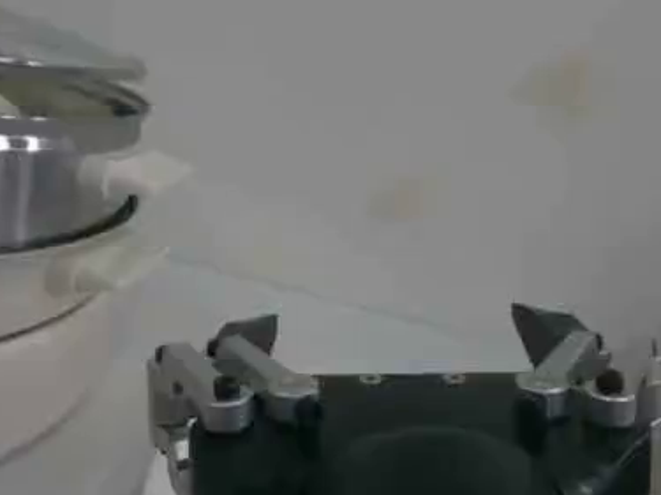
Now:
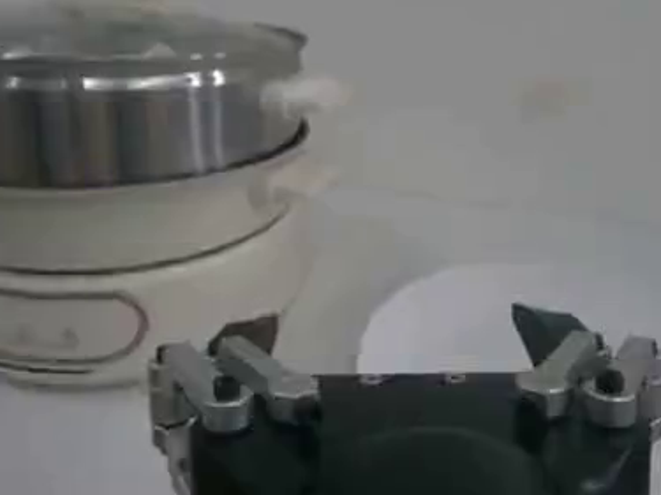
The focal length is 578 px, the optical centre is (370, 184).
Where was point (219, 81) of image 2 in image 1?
[32, 148]
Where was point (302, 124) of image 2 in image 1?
[129, 202]
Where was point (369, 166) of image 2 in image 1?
[207, 243]
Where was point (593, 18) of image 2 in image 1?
[446, 134]
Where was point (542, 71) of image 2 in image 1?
[394, 175]
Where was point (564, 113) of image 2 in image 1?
[410, 219]
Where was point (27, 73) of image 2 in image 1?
out of view
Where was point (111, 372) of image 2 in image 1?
out of view
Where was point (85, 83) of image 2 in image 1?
out of view
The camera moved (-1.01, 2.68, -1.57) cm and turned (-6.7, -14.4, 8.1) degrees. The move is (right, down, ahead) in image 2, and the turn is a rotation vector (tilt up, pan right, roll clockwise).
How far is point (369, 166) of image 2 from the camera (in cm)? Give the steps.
Match in image 1: (207, 243)
Lens distortion: small
With the camera's turn undone = (207, 243) rotated by (6.7, 14.4, -8.1) degrees = (361, 186)
Shift in y = 186 − 166 = 20 px
Pixels from centre = 186 − 184 = 2 px
Depth = (focal length × move down − pixels from centre × move ahead) / shift = (578 × 2.68 − 2 × (-1.57)) / 20 = (1549.04 − (-3.14)) / 20 = 1552.18 / 20 = 77.6 cm
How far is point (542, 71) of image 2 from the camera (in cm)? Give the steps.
Match in image 1: (394, 175)
Lens distortion: small
With the camera's turn undone = (394, 175) rotated by (6.7, 14.4, -8.1) degrees = (538, 91)
Shift in y = 91 − 71 = 20 px
Pixels from centre = 91 − 184 = -93 px
Depth = (focal length × move down − pixels from centre × move ahead) / shift = (578 × 2.68 − (-93) × (-1.57)) / 20 = (1549.04 − 146.01) / 20 = 1403.03 / 20 = 70.2 cm
